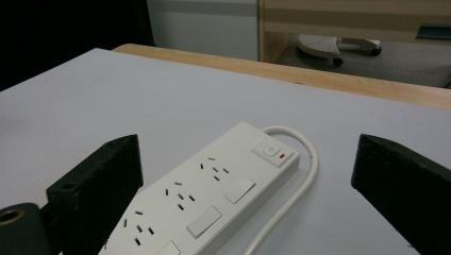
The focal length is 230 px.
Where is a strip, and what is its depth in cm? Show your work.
Location: (213, 196)
Endpoints: (168, 173), (230, 235)
Size in the image = sqrt((230 - 168)^2 + (235 - 173)^2) = 88 px
Real size: about 8.7 cm
Depth = focal length * real size / size in the image = 230 * 8.7 / 88 = 22.7 cm
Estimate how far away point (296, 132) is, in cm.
29.1
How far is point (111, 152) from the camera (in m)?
0.08
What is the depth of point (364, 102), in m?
0.33
